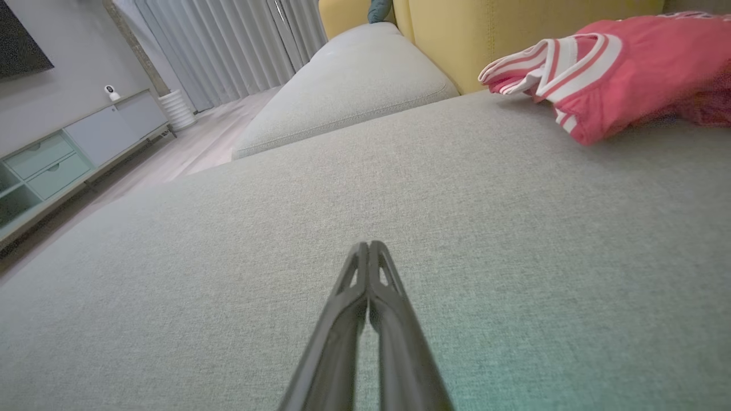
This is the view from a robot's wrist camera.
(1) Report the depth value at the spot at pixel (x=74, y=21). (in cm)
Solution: 225.2cm
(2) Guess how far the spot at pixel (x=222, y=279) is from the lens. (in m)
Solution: 0.219m
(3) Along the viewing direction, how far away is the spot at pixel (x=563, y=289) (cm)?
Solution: 14.2cm
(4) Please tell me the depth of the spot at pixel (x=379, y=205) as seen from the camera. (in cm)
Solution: 22.7cm
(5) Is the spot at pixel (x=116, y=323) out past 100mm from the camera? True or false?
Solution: true
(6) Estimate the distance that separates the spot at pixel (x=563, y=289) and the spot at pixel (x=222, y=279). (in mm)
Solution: 227mm
